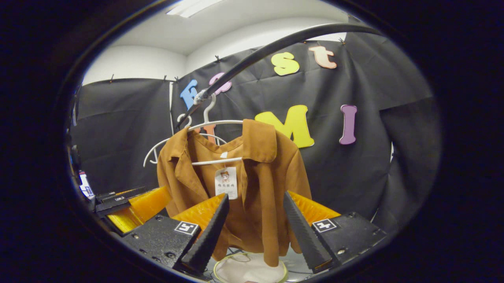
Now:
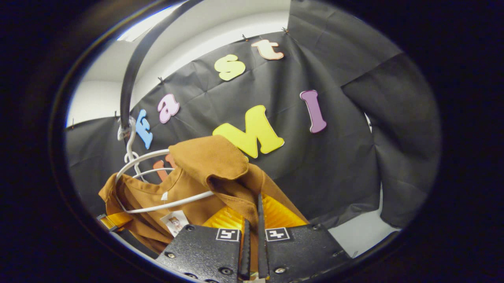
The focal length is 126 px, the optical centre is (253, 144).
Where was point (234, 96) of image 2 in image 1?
[283, 91]
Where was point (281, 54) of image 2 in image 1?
[334, 64]
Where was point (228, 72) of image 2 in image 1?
[283, 68]
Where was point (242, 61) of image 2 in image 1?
[297, 61]
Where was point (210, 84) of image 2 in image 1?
[264, 74]
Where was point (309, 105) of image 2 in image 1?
[346, 118]
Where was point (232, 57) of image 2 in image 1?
[289, 55]
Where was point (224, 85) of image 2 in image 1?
[276, 79]
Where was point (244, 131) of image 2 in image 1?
[283, 123]
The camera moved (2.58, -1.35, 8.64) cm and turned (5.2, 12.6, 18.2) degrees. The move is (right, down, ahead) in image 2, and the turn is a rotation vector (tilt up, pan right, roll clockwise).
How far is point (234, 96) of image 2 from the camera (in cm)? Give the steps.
Same point in image 1: (283, 91)
Lens distortion: too large to triangulate
Estimated depth ≈ 70.0 cm
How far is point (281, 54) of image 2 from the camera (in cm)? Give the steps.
Same point in image 1: (334, 64)
Lens distortion: too large to triangulate
Estimated depth ≈ 69.0 cm
